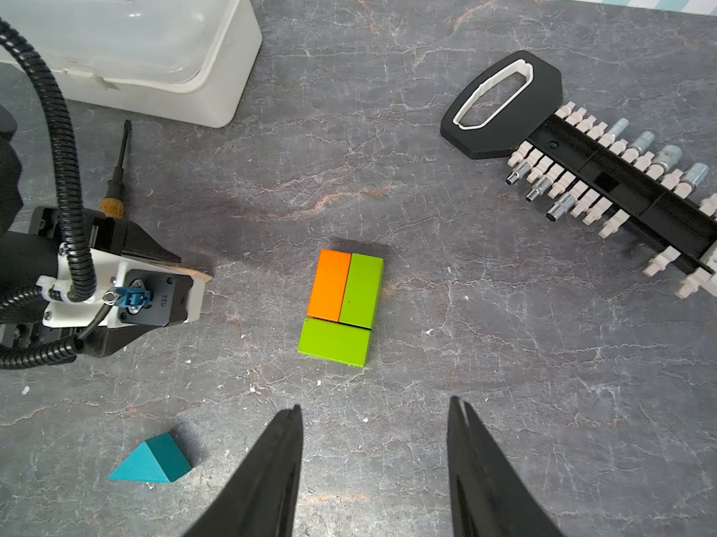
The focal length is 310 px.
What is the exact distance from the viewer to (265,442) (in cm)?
8.2

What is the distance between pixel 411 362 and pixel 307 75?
338mm

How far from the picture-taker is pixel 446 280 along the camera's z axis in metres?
0.312

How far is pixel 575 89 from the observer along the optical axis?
1.131 feet

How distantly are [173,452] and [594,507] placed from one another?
1.193ft

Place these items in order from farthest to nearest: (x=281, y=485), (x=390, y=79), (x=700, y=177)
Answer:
(x=390, y=79), (x=700, y=177), (x=281, y=485)

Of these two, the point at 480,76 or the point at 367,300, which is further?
the point at 480,76

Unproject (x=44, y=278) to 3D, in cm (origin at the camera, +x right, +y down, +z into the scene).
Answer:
(-18.4, 0.5, 18.8)

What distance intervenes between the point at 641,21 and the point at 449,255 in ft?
1.184

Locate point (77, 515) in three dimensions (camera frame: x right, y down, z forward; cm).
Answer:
(-25.6, 20.9, 29.8)

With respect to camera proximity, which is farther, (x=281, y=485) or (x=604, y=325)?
(x=604, y=325)

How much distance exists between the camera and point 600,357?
0.927 ft

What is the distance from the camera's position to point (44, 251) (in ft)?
0.694

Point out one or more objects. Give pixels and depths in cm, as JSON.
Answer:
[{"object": "yellow-handled screwdriver", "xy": [117, 180], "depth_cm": 36.2}, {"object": "black bit holder", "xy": [603, 180], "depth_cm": 29.4}, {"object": "teal prism", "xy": [152, 460], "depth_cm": 27.3}]

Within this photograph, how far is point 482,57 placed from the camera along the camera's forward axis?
1.202 ft

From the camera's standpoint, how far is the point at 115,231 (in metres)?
0.243

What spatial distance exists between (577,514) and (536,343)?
128 millimetres

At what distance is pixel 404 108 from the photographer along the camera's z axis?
0.361m
